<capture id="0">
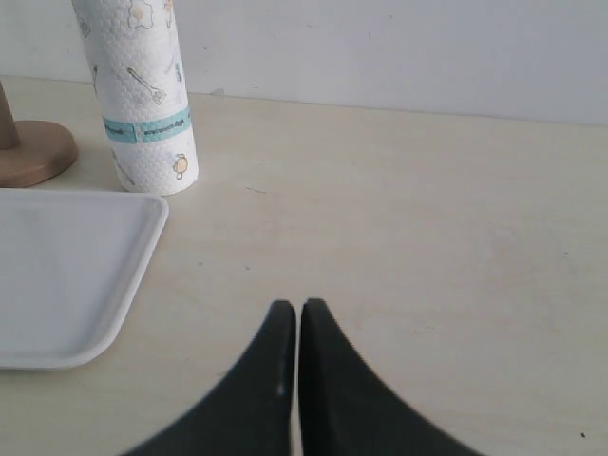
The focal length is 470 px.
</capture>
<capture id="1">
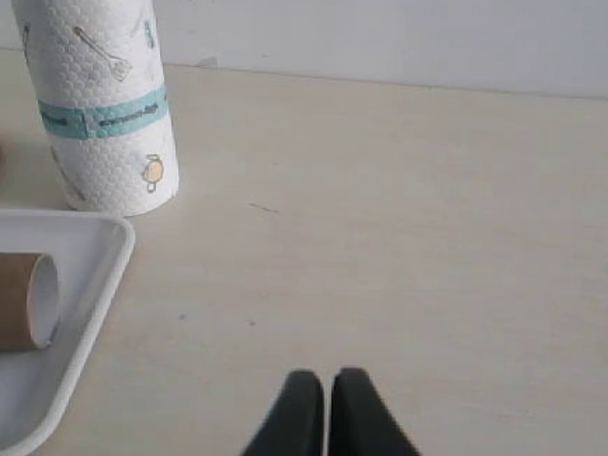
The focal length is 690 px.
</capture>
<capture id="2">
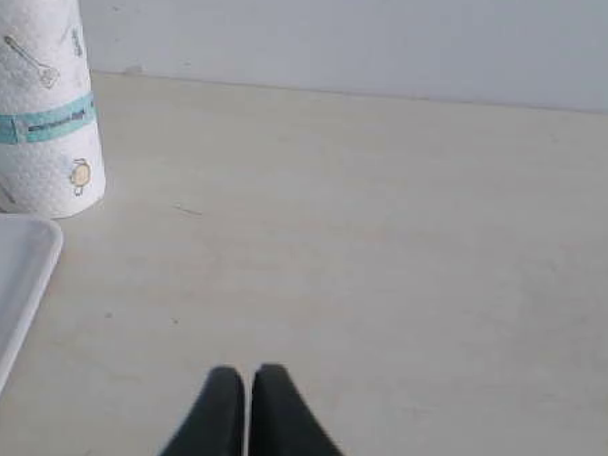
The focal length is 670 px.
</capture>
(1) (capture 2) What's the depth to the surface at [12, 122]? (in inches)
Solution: 16.2 inches.
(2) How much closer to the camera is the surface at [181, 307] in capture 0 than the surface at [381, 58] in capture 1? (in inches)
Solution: 11.5 inches.
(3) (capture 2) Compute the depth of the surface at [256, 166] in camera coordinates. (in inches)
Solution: 21.0 inches.
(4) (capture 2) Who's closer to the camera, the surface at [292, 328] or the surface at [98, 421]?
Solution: The surface at [98, 421].
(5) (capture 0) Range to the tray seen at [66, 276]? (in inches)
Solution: 14.7 inches.
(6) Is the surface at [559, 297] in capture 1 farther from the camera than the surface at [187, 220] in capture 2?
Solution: No.
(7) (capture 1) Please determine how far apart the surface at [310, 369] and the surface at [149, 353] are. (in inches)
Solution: 3.4 inches.
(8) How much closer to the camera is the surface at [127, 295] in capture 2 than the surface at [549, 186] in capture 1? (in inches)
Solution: 4.3 inches.
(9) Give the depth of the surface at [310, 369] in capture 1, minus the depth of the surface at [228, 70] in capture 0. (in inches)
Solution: -11.7 inches.
